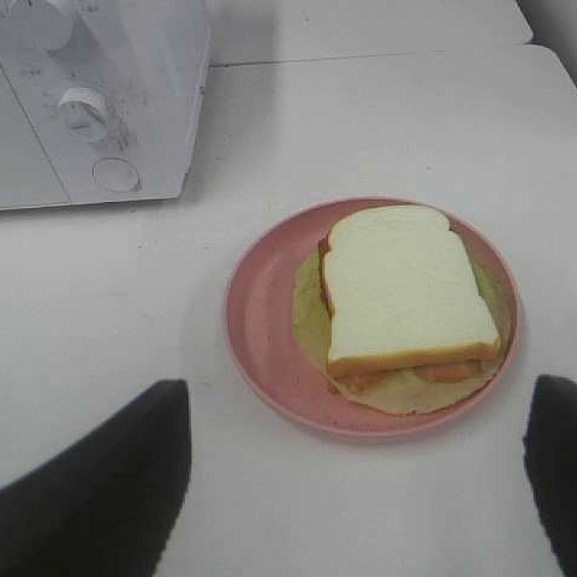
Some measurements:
L/R of the pink plate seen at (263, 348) w.r.t. gripper: left
the sandwich approach depth from fingertips (inches): 9.6
the sandwich left-right relation to gripper: right
